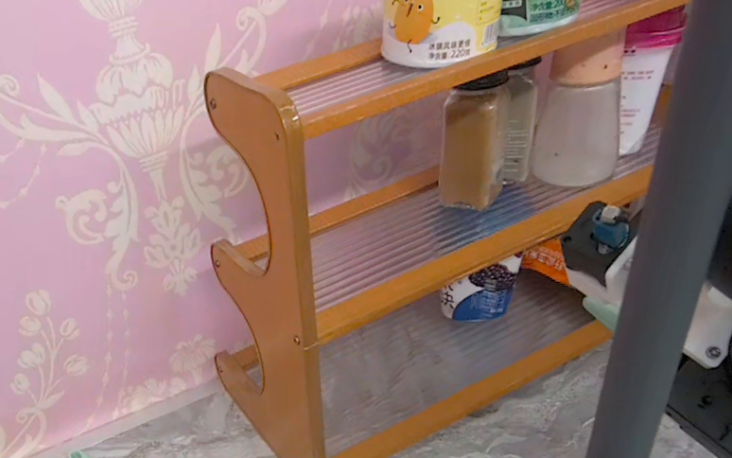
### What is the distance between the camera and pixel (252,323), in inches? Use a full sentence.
Looking through the camera, pixel (252,323) is about 19.4 in away.

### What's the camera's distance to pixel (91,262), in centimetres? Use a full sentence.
Pixel (91,262) appears at a camera distance of 53.3 cm.

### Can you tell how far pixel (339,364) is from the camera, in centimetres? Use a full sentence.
In this image, the depth of pixel (339,364) is roughly 64.0 cm.

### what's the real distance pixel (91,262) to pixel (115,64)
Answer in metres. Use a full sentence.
The estimated distance from pixel (115,64) to pixel (91,262) is 0.158 m.

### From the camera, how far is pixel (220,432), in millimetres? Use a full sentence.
The camera sees pixel (220,432) at a depth of 569 mm.

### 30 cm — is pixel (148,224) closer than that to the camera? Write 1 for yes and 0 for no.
0

